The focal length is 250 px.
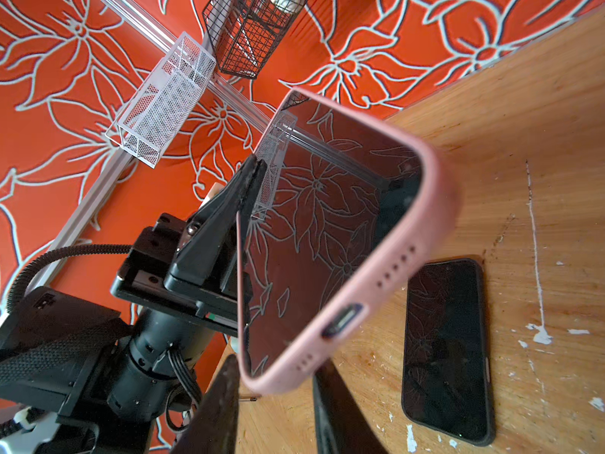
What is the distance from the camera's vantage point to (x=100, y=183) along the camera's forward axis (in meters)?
0.538

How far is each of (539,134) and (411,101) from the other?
28.4cm

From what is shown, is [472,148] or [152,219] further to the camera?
[152,219]

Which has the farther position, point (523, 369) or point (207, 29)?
point (207, 29)

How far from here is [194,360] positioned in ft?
0.692

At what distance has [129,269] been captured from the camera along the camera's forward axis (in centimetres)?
15.8

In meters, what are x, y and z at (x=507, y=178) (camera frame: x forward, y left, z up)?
(0.306, -0.226, 0.051)

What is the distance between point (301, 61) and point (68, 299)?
0.579 meters

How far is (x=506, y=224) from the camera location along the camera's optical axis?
285 mm

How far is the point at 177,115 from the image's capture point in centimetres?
54.1

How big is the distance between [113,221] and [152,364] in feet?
1.677

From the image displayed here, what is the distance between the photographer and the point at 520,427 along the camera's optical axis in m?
0.208

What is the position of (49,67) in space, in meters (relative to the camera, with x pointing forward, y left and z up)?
(0.507, 0.567, 0.333)

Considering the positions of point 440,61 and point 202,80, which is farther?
point 202,80

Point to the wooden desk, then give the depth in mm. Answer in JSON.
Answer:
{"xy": [551, 157], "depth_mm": 283}

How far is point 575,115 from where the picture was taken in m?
0.285

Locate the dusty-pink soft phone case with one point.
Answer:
(382,282)

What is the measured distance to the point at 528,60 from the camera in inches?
14.23

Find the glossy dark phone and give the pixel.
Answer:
(315, 219)

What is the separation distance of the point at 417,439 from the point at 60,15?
0.960 meters
